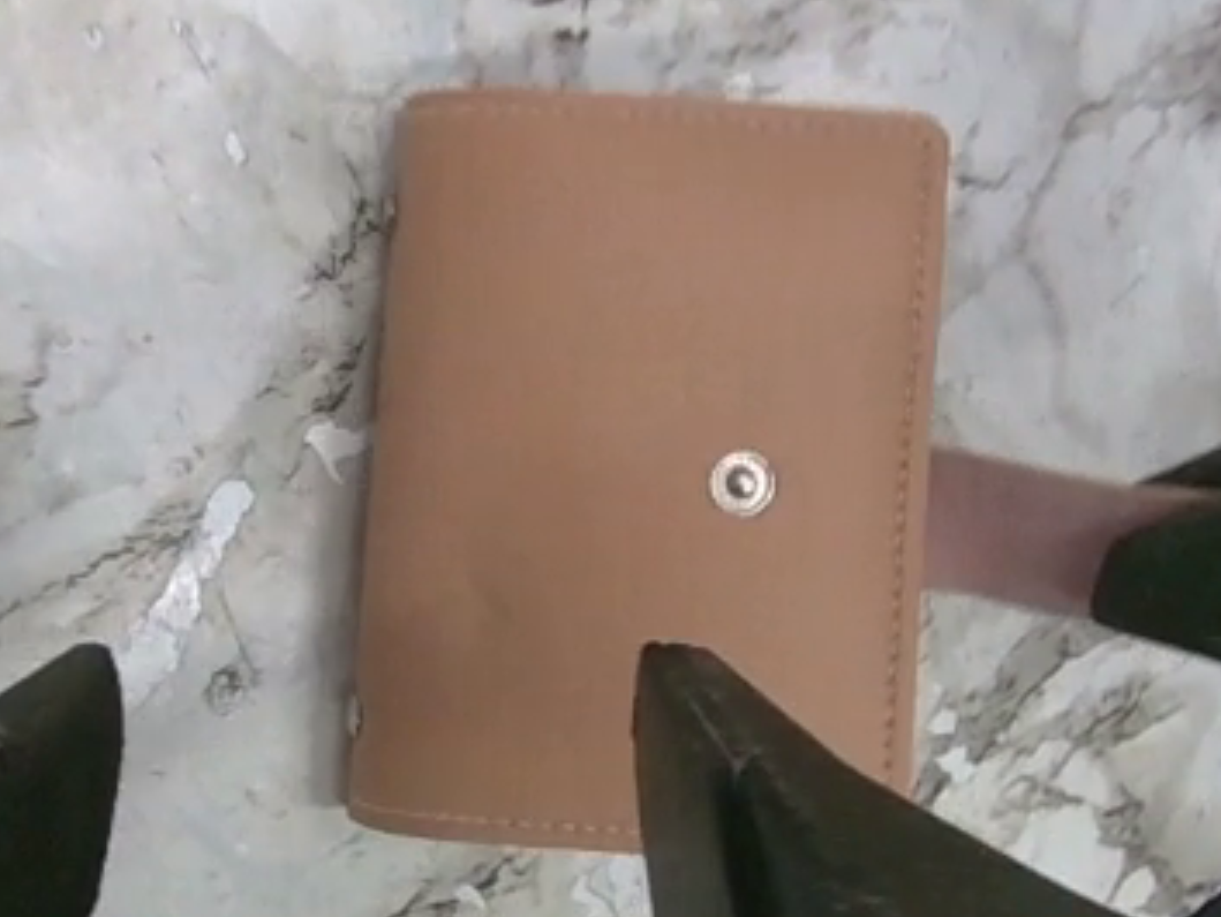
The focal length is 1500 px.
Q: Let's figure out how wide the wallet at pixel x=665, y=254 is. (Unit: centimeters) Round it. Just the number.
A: 8
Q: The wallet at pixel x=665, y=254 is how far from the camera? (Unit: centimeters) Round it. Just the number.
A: 21
